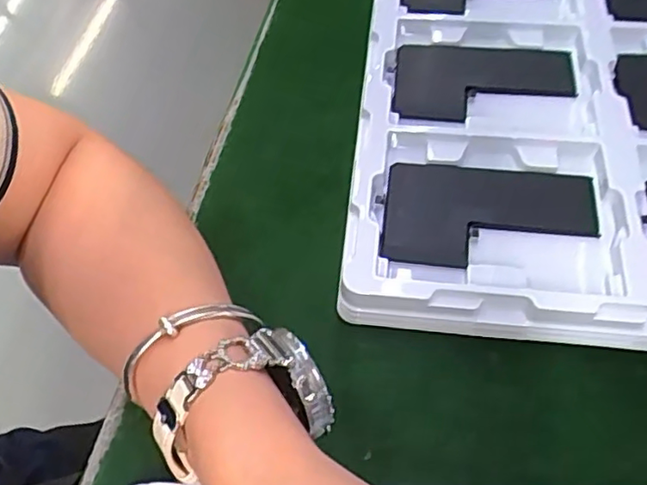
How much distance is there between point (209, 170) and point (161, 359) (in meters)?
0.168

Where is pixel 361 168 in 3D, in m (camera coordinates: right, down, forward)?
(0.020, -0.039, 0.333)

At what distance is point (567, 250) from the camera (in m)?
0.309

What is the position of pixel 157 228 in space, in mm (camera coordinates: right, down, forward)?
(-75, -6, 285)

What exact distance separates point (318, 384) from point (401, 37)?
0.829 ft

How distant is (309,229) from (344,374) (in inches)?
3.31

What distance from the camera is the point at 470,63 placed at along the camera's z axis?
38.8cm

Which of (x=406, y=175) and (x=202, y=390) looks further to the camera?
(x=406, y=175)

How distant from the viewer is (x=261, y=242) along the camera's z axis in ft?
1.127

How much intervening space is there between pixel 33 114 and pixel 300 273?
154 millimetres

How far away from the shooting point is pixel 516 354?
0.303m

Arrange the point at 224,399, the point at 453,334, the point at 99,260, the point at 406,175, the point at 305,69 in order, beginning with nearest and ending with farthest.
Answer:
the point at 224,399 → the point at 99,260 → the point at 453,334 → the point at 406,175 → the point at 305,69

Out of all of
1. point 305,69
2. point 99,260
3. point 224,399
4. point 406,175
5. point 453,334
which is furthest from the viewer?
point 305,69

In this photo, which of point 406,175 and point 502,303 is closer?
point 502,303

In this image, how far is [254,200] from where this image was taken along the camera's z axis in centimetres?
36.1

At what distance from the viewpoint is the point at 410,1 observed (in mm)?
413

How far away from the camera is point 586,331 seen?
0.292 meters

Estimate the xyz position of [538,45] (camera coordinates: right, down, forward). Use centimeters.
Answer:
(13.4, -12.3, 39.2)

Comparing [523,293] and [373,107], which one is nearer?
[523,293]

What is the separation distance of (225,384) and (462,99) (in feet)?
0.768

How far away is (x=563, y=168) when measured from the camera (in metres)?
0.336

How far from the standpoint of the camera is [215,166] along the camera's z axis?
0.383 metres

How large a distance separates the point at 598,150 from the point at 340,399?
192mm
